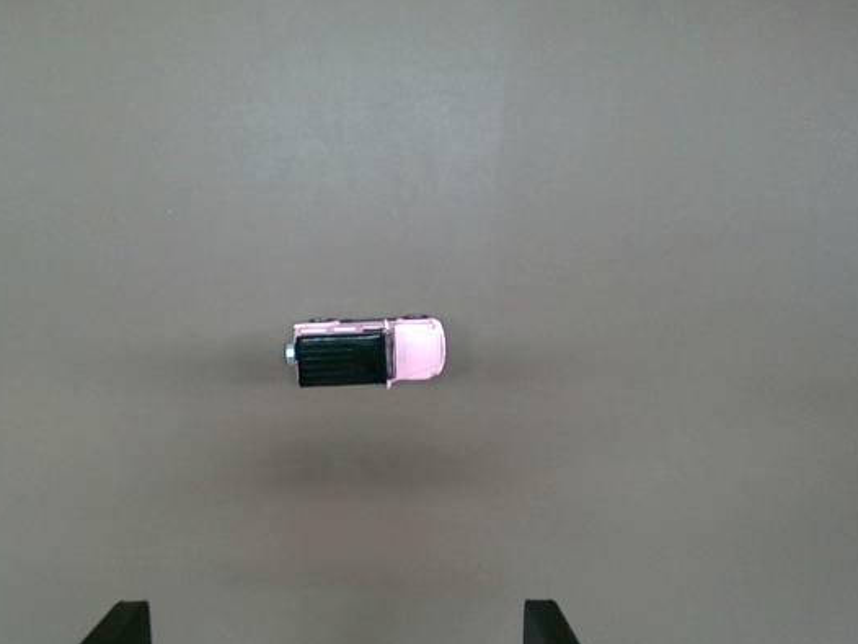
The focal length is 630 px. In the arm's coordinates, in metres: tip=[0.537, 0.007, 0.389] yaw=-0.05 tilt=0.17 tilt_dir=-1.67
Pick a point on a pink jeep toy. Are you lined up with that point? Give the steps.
Pink jeep toy: pixel (331, 351)
Spot straight below the gripper: (368, 333)
Error right in the picture: about -0.029 m
Error up in the picture: about -0.012 m
Picture right, in the arm's axes = (cos(yaw), sin(yaw)) = (cos(-0.05), sin(-0.05)) = (0.999, -0.050)
Picture up, in the arm's axes = (-sin(yaw), cos(yaw)) = (0.050, 0.999)
Move = error right * picture right + error up * picture up = -0.029 * (0.999, -0.050) + (-0.012) * (0.050, 0.999) = (-0.030, -0.011) m
New position = tip + move = (0.537, 0.007) + (-0.030, -0.011) = (0.507, -0.004) m
Distance to move = sqrt((-0.030)^2 + (-0.011)^2) = 0.032 m
Lined up (within 0.02 m)? 0.032 >= 0.02, so no
